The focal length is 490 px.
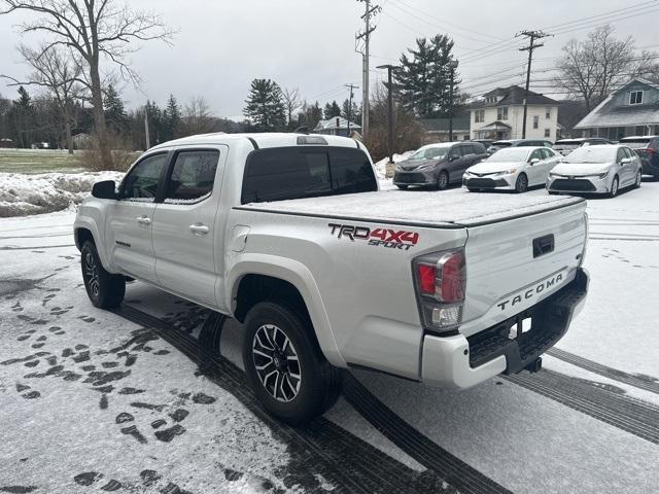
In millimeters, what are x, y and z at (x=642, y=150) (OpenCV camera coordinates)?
(11618, -3579, 18359)

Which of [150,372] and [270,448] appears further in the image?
[150,372]

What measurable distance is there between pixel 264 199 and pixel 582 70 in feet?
264

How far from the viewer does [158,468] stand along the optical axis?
2727 millimetres

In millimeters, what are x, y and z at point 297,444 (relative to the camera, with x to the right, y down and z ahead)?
(-194, 1182, 2961)

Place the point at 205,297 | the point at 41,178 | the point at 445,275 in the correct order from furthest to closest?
the point at 41,178, the point at 205,297, the point at 445,275

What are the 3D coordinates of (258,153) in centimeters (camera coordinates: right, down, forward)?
(-52, -69, 366)

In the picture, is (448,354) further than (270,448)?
No

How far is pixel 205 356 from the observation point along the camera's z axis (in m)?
4.26

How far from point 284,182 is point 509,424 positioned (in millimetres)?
2325

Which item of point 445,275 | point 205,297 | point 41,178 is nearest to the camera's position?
point 445,275

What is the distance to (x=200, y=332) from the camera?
482cm

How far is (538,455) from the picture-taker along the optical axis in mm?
2818

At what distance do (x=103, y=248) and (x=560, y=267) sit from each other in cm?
438

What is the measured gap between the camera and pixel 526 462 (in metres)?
2.75

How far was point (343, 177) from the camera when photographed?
4.39 metres

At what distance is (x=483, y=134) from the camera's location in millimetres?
73312

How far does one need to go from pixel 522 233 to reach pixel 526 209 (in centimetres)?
21

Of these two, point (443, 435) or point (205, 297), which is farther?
point (205, 297)

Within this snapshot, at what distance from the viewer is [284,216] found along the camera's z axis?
3.02m

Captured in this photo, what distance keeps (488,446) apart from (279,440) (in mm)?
1247

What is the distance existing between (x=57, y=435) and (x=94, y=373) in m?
0.90

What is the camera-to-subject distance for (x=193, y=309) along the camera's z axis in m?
5.59
